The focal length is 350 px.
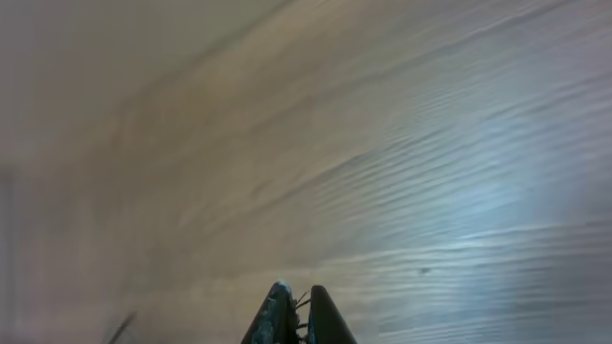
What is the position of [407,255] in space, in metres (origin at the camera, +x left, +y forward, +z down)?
(-0.114, 0.393, 0.094)

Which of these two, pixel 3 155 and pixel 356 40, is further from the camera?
pixel 3 155

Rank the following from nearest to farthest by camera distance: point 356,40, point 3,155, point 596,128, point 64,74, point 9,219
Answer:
point 596,128, point 356,40, point 64,74, point 3,155, point 9,219

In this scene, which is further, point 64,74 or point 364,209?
point 64,74

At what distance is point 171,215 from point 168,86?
0.234 meters

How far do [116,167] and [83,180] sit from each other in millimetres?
124

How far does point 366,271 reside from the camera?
0.416 meters

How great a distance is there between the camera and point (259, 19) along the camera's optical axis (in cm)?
54.1

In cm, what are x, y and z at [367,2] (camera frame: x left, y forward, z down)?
(-7.9, 44.9, -21.8)

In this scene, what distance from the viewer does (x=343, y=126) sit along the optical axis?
44.9cm

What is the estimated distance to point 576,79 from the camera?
1.075ft

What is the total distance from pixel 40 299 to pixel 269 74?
0.775m

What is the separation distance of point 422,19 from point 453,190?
203 mm

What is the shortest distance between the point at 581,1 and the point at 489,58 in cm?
8.9

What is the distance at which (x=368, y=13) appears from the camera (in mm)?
447

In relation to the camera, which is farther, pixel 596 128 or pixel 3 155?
pixel 3 155

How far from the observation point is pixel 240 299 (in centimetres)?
50.9

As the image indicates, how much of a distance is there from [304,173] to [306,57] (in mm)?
162

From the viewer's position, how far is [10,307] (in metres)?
0.883

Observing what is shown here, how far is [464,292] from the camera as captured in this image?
359 millimetres

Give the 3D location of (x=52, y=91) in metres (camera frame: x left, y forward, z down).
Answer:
(0.463, 0.636, -0.148)

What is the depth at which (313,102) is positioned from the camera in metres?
0.476

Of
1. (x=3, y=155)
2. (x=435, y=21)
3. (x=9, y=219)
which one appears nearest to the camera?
(x=435, y=21)
